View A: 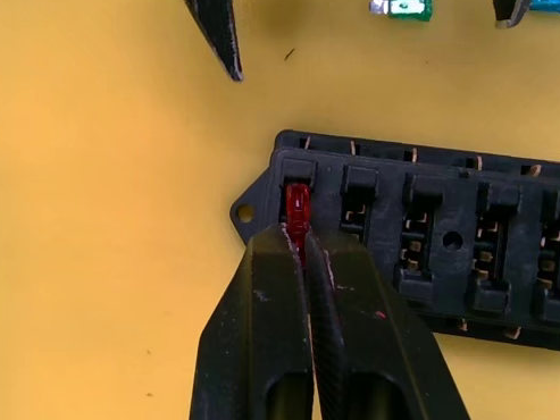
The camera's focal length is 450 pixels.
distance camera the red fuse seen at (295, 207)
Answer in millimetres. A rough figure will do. 109 mm.
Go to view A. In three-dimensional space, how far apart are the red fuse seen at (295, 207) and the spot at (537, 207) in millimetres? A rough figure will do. 61 mm.
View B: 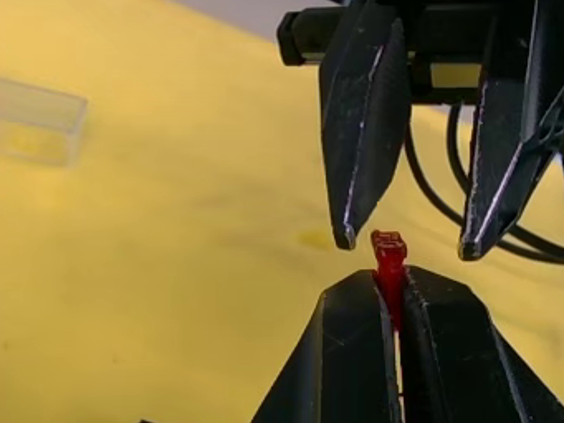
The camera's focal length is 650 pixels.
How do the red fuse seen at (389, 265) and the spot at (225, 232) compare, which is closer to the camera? The red fuse seen at (389, 265).
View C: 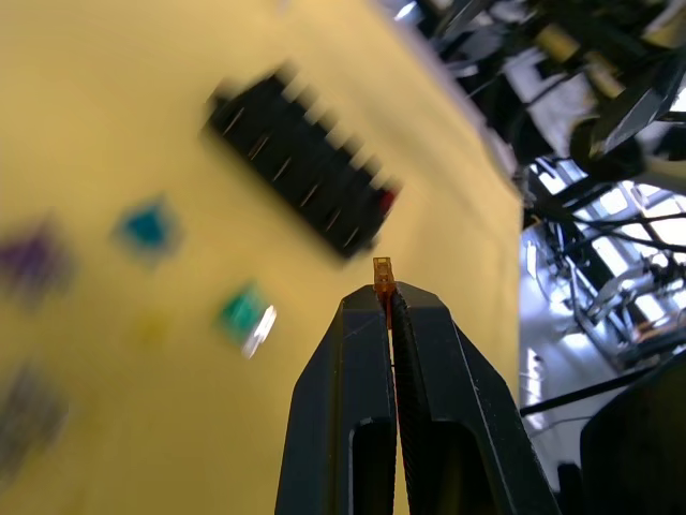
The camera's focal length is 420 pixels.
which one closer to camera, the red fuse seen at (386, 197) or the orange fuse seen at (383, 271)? The orange fuse.
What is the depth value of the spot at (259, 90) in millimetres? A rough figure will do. 192 mm.
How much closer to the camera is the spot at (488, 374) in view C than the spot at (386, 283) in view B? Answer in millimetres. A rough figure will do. 23 mm.
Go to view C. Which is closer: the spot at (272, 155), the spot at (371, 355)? The spot at (371, 355).
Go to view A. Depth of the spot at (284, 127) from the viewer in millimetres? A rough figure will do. 135 mm.
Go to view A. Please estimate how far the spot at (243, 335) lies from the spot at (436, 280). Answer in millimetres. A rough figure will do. 66 mm.
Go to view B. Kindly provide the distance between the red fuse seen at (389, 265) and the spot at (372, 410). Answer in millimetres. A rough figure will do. 32 mm.
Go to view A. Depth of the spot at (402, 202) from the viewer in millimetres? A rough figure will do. 115 mm.
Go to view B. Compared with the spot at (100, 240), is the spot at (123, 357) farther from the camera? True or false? False.
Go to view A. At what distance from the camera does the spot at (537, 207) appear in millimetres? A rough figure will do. 114 mm.
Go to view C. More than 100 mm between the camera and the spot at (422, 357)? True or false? False.
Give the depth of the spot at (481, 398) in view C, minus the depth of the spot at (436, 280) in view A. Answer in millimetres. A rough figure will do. -50 mm.
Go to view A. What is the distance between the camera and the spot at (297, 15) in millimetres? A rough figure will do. 138 mm.
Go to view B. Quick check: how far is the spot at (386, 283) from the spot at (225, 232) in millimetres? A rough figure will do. 247 mm.
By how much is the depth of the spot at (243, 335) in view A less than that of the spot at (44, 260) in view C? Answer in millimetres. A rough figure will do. 57 mm.
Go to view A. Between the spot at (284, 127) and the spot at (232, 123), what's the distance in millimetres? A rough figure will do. 16 mm.
